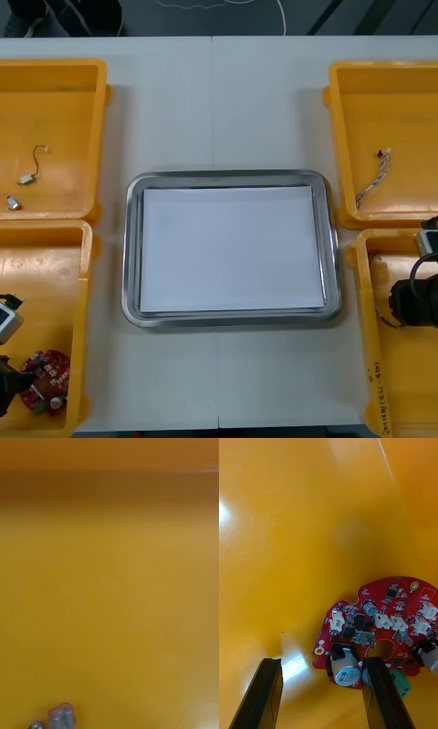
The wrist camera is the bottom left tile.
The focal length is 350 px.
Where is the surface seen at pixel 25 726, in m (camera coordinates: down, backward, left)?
(0.044, -0.100, 0.026)

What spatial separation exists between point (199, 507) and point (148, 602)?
2.8 cm

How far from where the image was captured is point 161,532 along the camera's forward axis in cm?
9.3

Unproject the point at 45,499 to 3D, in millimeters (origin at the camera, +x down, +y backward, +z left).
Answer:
(-21, -88, 16)

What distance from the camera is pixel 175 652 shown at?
10.0 centimetres

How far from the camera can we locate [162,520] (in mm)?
92

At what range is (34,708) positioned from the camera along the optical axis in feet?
0.325

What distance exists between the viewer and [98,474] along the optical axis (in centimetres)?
8.8

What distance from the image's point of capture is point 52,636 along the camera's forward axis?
9.5cm

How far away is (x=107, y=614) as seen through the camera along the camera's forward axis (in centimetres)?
9.6

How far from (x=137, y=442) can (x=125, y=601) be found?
0.133 ft

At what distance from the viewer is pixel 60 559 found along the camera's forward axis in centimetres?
9.1

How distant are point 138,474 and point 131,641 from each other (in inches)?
1.75

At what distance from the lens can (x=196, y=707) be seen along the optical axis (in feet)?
0.342

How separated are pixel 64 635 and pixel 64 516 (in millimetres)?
32

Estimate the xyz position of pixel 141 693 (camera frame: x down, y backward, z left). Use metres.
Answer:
(0.033, -0.101, -0.010)

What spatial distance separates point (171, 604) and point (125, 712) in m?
0.035

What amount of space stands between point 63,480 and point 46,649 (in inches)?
1.81
